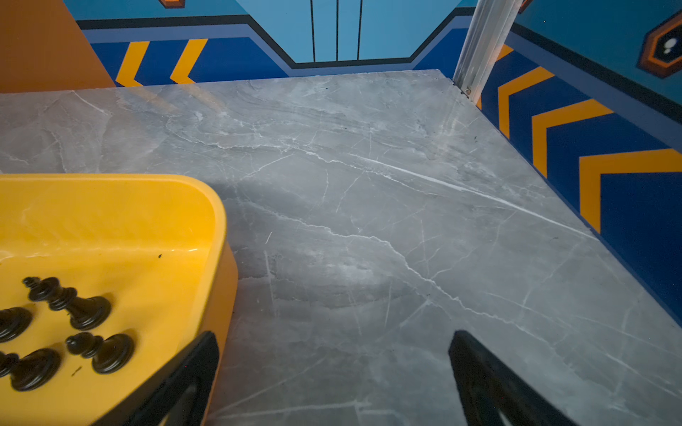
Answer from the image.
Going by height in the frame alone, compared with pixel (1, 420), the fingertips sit higher.
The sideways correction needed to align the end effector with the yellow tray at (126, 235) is 15.7 centimetres left.
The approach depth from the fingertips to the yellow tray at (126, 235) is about 9.5 centimetres.
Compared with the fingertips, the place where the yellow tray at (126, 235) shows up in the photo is higher.
